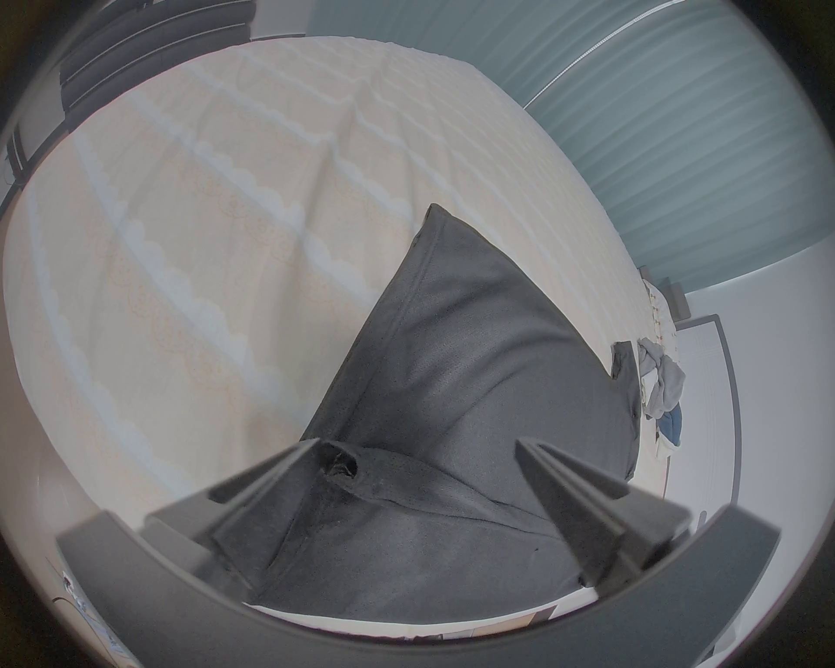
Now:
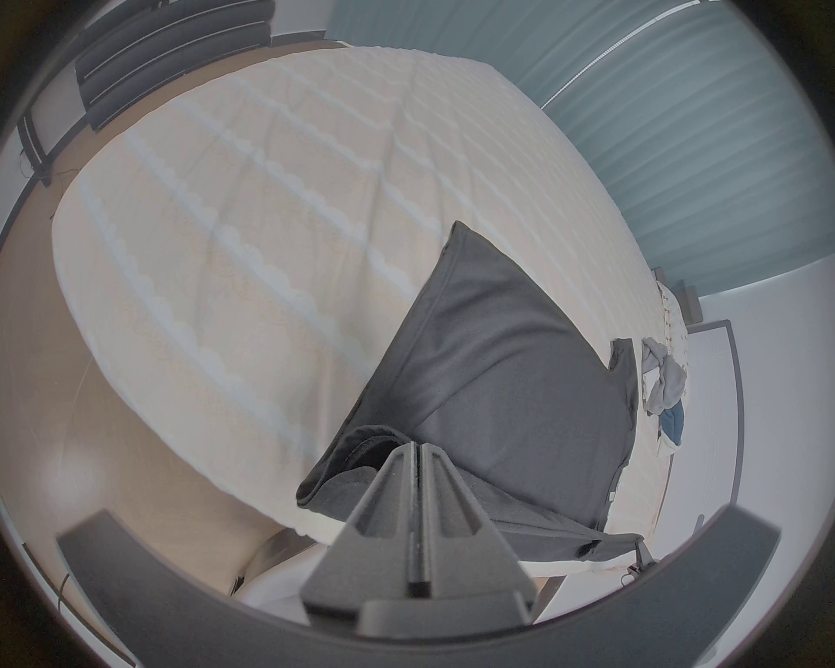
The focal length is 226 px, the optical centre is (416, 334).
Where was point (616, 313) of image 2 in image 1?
[613, 314]
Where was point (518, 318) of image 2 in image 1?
[516, 327]
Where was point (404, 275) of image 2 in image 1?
[358, 273]
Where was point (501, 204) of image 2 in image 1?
[487, 191]
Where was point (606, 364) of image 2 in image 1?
[609, 372]
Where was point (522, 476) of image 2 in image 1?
[528, 524]
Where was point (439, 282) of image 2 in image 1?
[408, 282]
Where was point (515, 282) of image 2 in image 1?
[509, 280]
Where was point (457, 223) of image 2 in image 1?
[433, 206]
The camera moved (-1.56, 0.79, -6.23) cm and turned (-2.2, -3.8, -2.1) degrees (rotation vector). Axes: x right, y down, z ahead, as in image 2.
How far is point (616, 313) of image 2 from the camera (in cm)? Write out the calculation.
In image 1: (613, 314)
Lens distortion: too large to triangulate
Depth by eye ~ 43.2 cm
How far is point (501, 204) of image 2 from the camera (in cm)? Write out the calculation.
In image 1: (487, 191)
Lens distortion: too large to triangulate
Depth by eye ~ 29.5 cm
